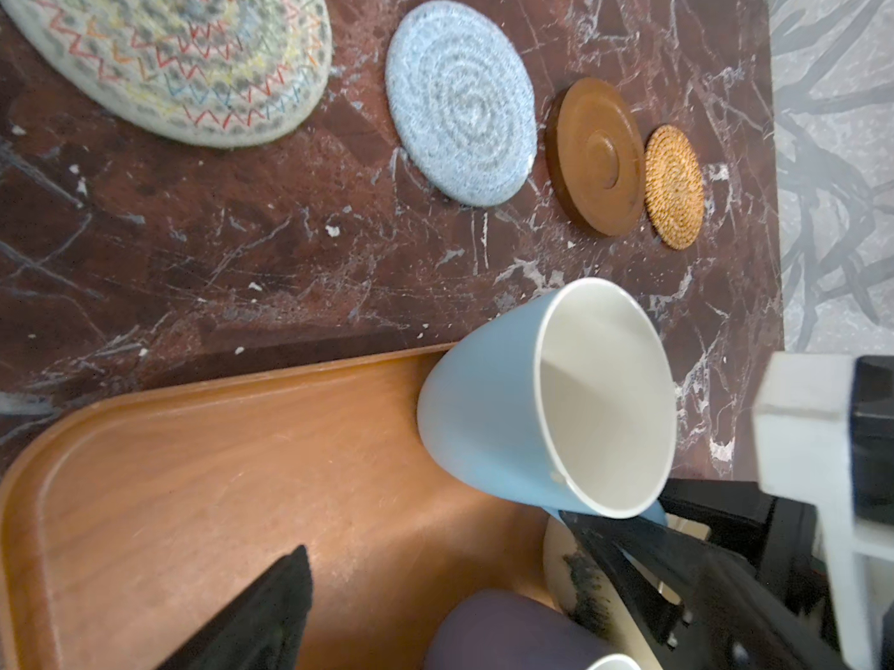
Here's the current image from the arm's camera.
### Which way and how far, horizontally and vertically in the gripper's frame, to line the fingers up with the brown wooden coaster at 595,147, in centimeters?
Right: 7.4 cm, up: 5.9 cm

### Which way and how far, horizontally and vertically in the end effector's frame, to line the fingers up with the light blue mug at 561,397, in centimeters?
Right: 3.3 cm, down: 4.1 cm

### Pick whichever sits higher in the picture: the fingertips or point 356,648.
The fingertips

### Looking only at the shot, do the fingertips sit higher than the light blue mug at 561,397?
No

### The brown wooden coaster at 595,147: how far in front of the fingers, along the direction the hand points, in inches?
11.3 in

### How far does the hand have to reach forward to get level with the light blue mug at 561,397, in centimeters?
12.6 cm

